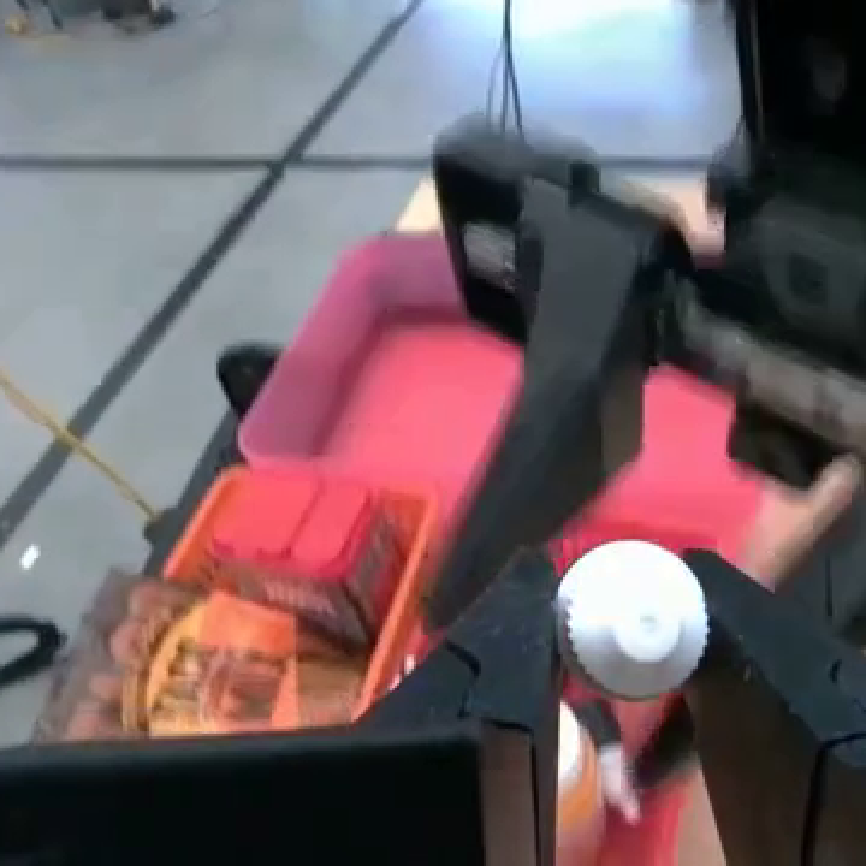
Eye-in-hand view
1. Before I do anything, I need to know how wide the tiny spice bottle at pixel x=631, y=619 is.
1.7 cm
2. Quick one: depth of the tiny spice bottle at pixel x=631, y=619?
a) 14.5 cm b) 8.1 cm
b) 8.1 cm
